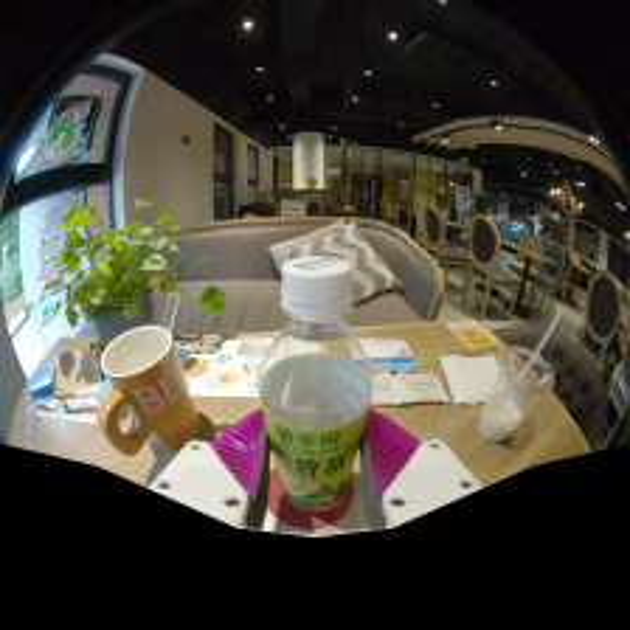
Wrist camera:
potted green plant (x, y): (119, 268)
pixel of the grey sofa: (237, 251)
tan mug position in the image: (147, 383)
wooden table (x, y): (423, 417)
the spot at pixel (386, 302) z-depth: 108.3 cm
